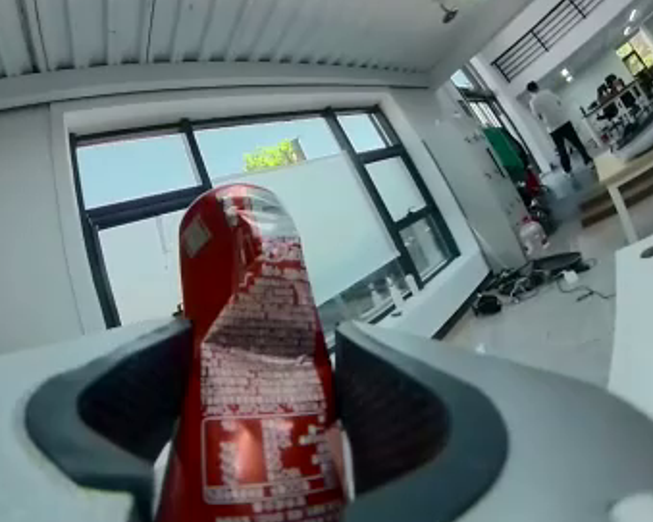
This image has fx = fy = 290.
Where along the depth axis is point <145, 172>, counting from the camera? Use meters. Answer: 1.81 m
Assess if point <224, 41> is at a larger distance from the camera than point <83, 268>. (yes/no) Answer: yes
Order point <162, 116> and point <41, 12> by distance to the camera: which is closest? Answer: point <41, 12>
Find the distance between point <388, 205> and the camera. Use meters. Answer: 3.18 m
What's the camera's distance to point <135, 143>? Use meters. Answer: 1.79 m
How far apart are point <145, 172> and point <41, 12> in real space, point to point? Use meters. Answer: 1.30 m
